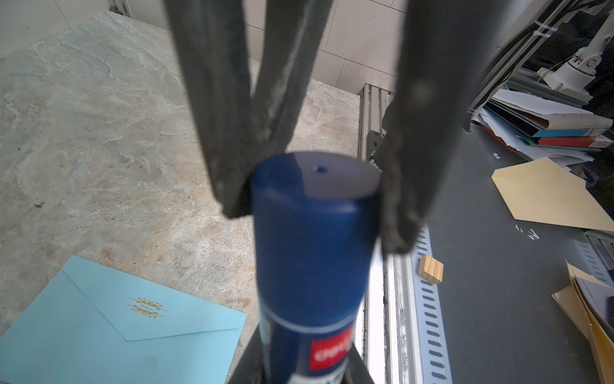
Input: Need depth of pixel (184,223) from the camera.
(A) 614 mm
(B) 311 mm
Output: (B) 311 mm
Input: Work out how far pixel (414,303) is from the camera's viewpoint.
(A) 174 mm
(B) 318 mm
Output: (B) 318 mm
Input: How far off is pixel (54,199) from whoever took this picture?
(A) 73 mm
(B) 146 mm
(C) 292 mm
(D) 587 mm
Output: (C) 292 mm
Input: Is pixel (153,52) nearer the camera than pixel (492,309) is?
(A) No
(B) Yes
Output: (A) No
